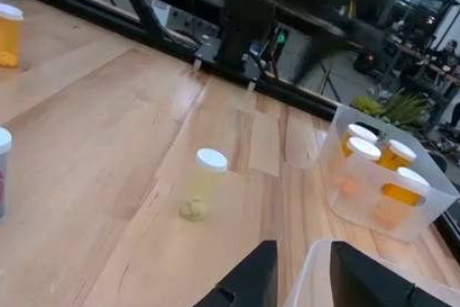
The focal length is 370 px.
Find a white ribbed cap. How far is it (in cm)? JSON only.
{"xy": [359, 145], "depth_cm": 46.2}
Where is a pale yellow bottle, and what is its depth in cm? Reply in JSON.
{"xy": [212, 162], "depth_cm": 30.1}
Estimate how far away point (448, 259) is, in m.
0.479
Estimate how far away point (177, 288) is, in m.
0.264
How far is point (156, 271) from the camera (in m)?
0.268
